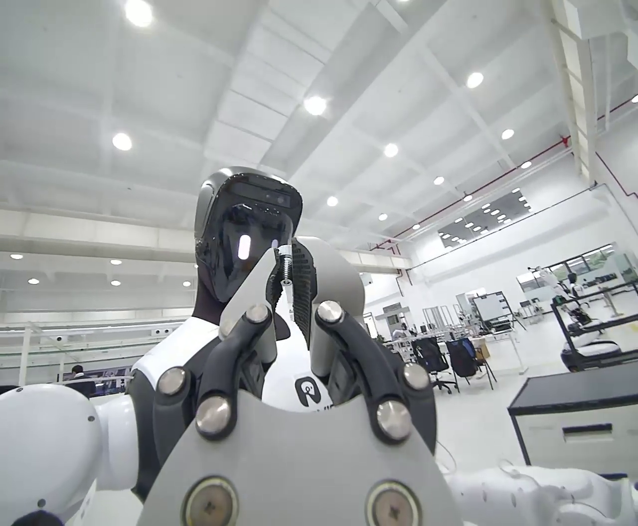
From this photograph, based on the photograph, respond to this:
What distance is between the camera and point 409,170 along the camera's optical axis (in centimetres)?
445.1

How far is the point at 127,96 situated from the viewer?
2.722 m

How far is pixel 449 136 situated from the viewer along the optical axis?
390.0 cm

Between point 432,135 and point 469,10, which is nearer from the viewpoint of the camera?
point 469,10

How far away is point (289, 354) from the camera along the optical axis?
11.99 inches

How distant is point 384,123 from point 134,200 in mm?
4194

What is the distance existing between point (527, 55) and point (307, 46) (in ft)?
10.192

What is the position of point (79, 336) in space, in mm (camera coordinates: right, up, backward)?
(-4323, -1563, -4514)

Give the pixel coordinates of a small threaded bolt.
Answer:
[285, 266]

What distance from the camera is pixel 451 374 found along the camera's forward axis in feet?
12.994

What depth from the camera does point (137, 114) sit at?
114.53 inches

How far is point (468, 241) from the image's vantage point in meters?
5.935

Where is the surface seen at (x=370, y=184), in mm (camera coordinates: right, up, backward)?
(1279, 1394, -4620)

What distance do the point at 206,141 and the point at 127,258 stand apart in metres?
2.585

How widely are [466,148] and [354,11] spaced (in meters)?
3.142

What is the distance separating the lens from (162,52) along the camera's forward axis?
95.59 inches

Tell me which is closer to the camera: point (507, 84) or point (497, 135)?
point (507, 84)

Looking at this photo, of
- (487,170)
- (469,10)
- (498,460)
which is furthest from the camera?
(487,170)
